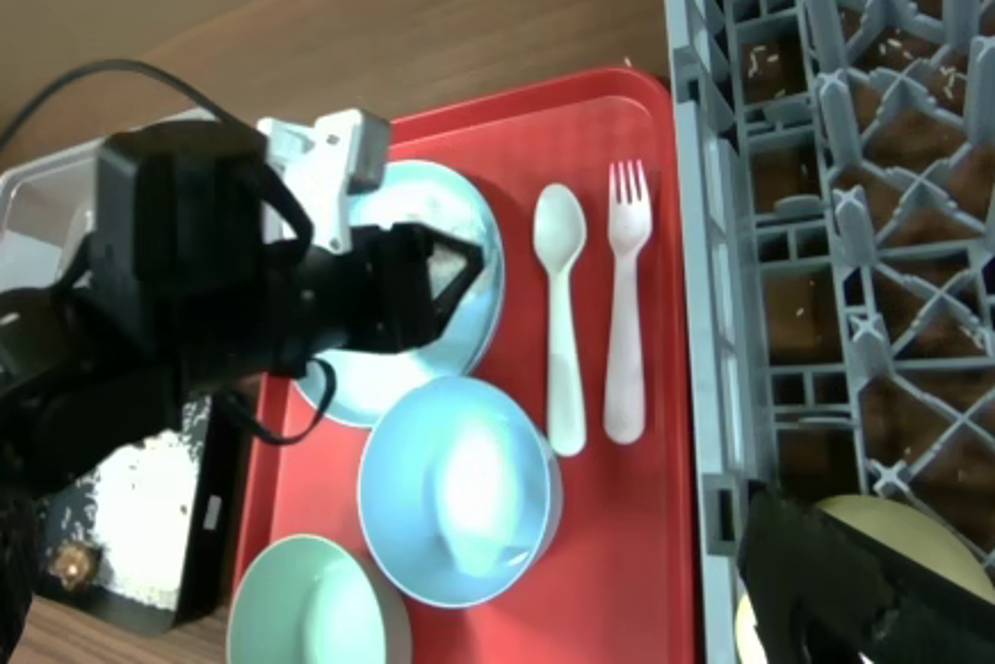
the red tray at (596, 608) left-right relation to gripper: right
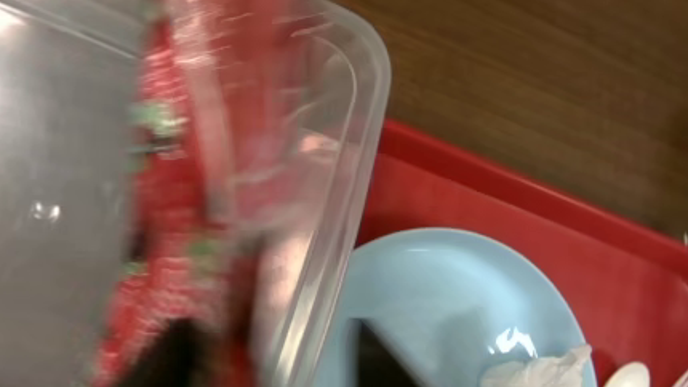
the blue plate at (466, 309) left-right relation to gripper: right
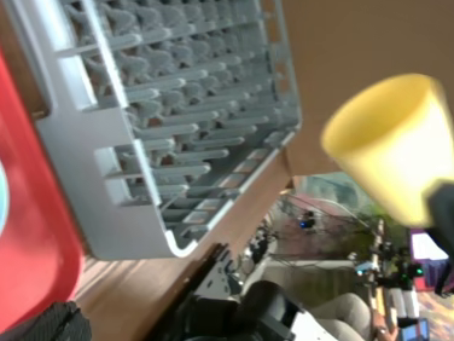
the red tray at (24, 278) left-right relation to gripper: left
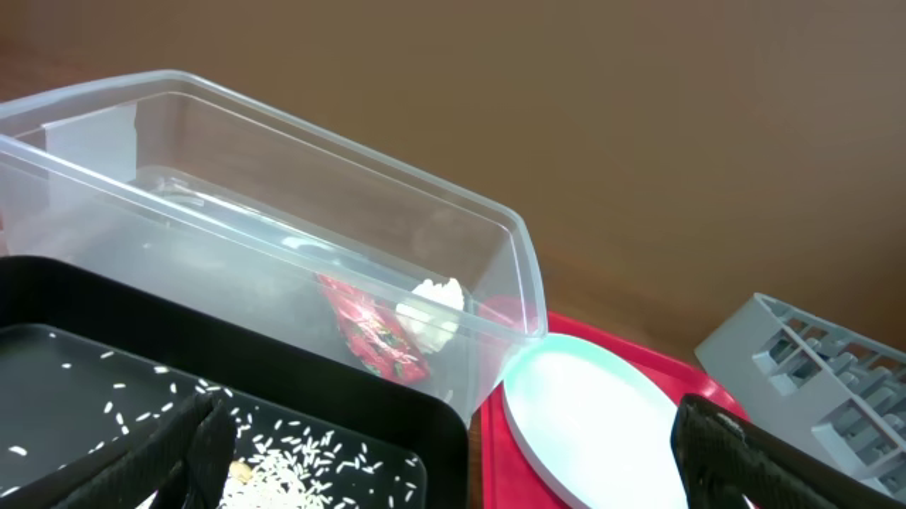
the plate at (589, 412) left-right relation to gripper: right
